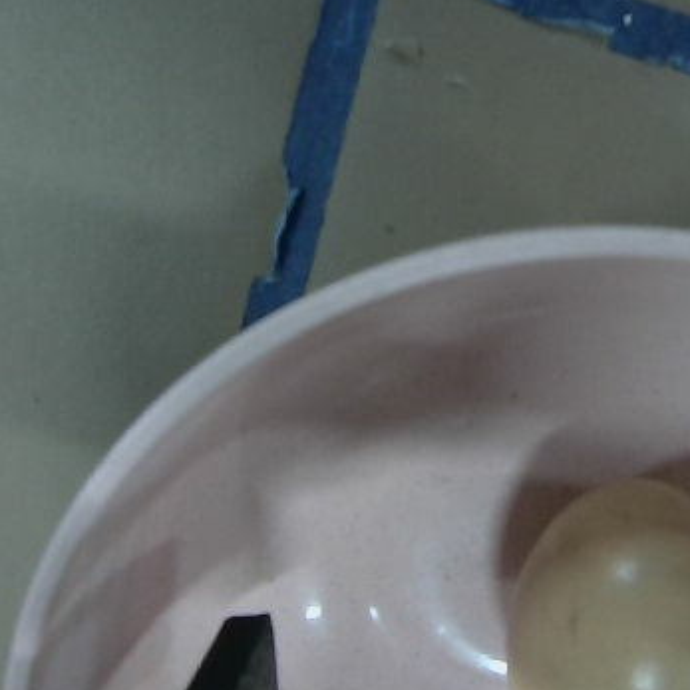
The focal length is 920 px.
Input: Could you check if the tan egg is to the left or right of the pink bowl at 333,420 in this image?
A) right
B) left
Output: A) right
Input: What's the vertical direction in the image for the gripper to approach the pink bowl at 333,420?
A) up
B) down
Output: A) up
